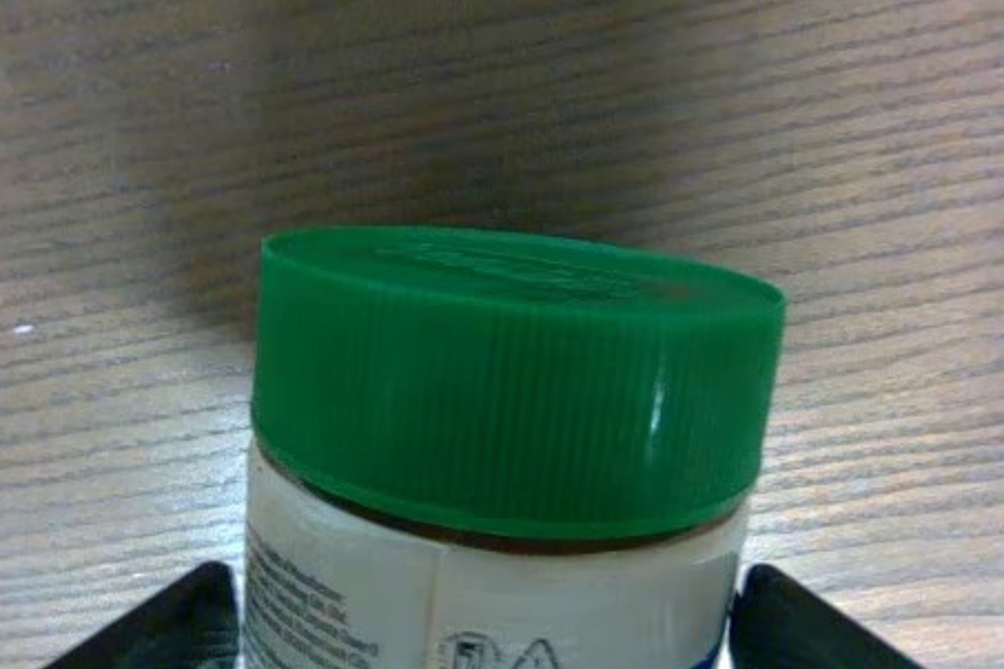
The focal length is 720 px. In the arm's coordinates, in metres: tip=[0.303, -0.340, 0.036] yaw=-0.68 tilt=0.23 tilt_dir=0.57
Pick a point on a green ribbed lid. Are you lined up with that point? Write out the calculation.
Green ribbed lid: at (515, 382)
Where the gripper would land: (473, 606)
Error right in the image ≈ 0.002 m
Error up in the image ≈ 0.037 m
Image right, in the arm's axes = (cos(yaw), sin(yaw)) = (cos(-0.68), sin(-0.68)) = (0.778, -0.629)
Image up, in the arm's axes = (-sin(yaw), cos(yaw)) = (0.629, 0.778)
Move = error right × image right + error up × image up = 0.002 × (0.778, -0.629) + 0.037 × (0.629, 0.778) = (0.025, 0.028) m
Target = tip + move = (0.303, -0.340) + (0.025, 0.028) = (0.328, -0.312) m
Length of the move = √(0.025² + 0.028²) = 0.038 m
Lined up (within 0.02 m)? 0.038 ≥ 0.02, so no
